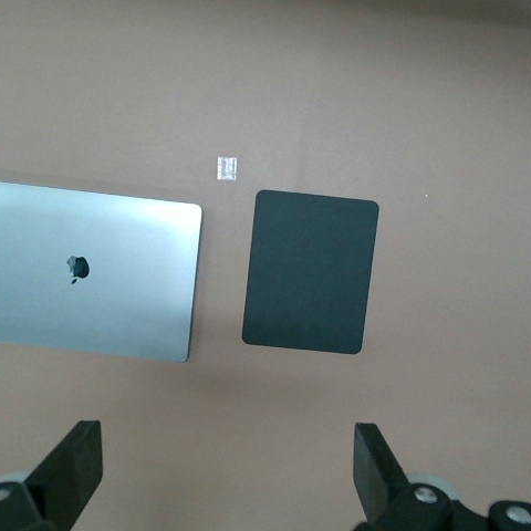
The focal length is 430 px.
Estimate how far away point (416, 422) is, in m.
0.59
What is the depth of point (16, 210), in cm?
55.9
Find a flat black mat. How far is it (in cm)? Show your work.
Pixel: (310, 272)
Endpoints: (302, 348), (318, 194)
Size in pixels = √((318 - 302)² + (348 - 194)²) = 155 px
Real size ≈ 20.7 cm
Distance = focal length · real size / size in pixels = 430 · 20.7 / 155 = 57.4 cm
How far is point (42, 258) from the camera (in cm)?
56.4
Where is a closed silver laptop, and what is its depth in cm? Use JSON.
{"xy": [81, 272], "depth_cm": 56.6}
